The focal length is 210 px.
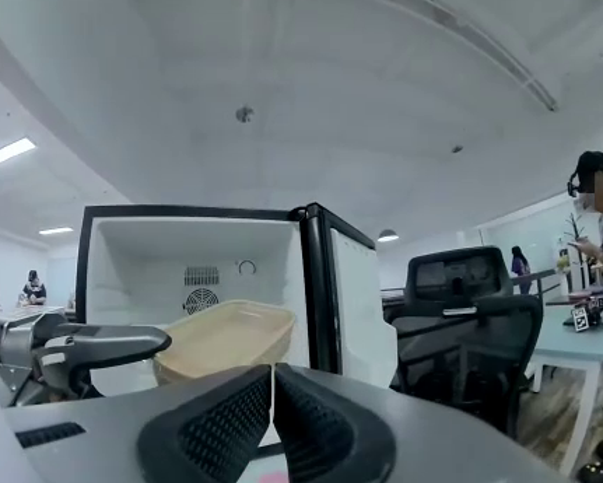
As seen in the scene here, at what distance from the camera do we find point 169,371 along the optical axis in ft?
0.404

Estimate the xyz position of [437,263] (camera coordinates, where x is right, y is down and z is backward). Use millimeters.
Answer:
(395, 58, -571)

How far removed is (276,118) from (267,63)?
2.331ft

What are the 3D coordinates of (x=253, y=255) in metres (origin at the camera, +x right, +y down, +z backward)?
(-0.123, 0.036, -0.541)

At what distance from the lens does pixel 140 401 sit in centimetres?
5.0

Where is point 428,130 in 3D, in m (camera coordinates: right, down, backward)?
(1.966, -1.703, -2.916)

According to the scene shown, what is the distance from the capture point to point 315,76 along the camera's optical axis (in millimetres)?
2106

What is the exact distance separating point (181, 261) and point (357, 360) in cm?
45.5

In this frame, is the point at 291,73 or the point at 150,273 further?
the point at 291,73

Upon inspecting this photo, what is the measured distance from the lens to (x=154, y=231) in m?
0.328

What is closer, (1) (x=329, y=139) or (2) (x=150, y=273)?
(2) (x=150, y=273)

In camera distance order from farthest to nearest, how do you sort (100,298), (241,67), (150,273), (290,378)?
(241,67) → (150,273) → (100,298) → (290,378)

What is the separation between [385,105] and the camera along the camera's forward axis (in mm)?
2548

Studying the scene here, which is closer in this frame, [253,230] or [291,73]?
[253,230]

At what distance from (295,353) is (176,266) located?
35.2 cm

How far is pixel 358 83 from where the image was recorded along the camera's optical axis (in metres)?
2.236

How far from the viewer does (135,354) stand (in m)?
0.116

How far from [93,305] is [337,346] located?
405 millimetres

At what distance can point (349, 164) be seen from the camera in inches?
139.47

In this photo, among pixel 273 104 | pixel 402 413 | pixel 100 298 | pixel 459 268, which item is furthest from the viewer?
pixel 273 104

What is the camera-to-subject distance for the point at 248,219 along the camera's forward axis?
0.370 metres

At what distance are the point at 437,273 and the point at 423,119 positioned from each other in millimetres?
3172

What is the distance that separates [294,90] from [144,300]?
8.650 ft
